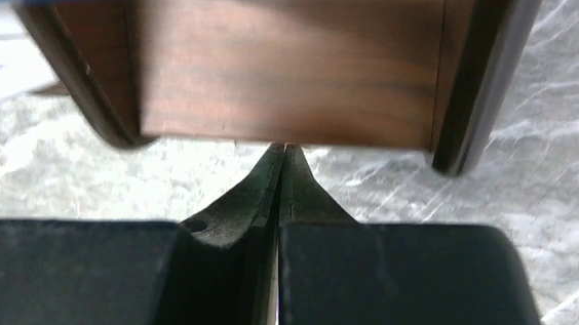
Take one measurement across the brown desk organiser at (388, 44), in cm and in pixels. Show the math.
Actual span ≈ 7.9 cm
Opposite edges: (23, 16), (534, 16)
Apparent span = 534 - 23 = 511 px
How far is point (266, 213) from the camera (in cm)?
8.5
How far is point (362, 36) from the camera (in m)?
0.082
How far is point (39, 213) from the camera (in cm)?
22.5
